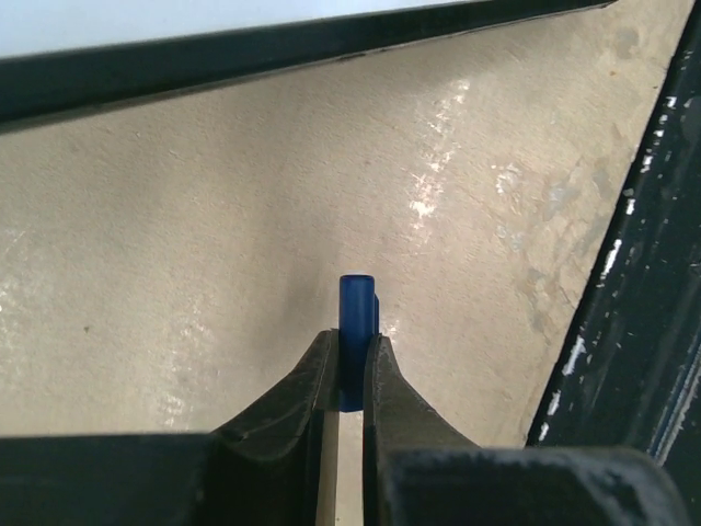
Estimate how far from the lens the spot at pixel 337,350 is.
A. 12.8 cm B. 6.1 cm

A

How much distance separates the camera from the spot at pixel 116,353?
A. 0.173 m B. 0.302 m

A

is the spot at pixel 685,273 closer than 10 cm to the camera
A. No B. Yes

A

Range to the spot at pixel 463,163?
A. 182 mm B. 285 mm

A

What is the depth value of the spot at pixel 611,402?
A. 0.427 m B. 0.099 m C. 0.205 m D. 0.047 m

C

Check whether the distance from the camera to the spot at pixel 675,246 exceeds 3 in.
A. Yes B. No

A

